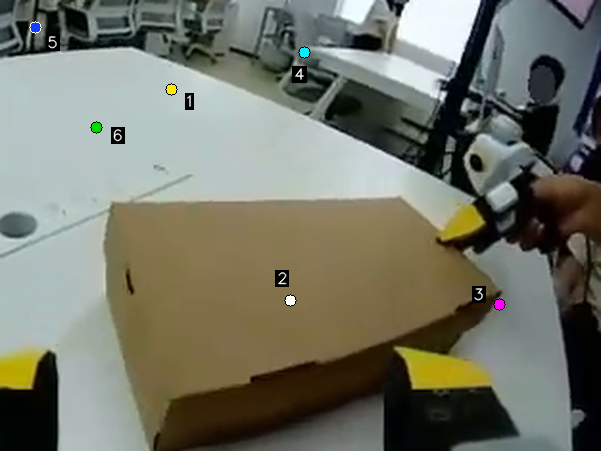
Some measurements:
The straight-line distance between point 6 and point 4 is 7.1 feet.
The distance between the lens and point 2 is 0.8 feet.
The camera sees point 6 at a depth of 1.8 feet.
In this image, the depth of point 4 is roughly 8.1 feet.
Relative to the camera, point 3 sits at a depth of 1.7 feet.
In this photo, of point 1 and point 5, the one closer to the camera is point 1.
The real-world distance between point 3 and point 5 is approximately 12.9 feet.
